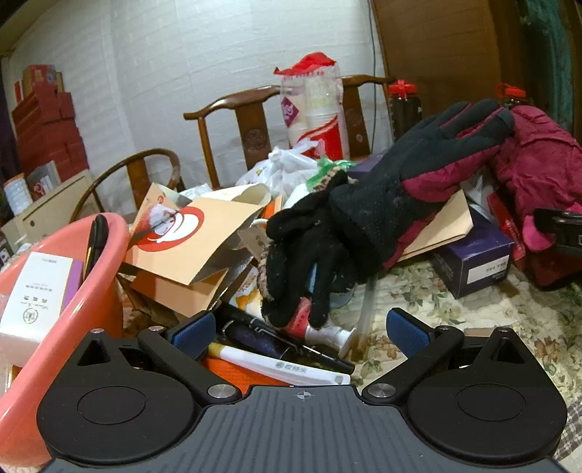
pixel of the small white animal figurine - not in the image
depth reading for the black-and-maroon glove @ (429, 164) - 20 cm
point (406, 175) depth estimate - 20 cm
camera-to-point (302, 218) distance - 23 cm
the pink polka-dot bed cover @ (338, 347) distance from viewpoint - not in the image
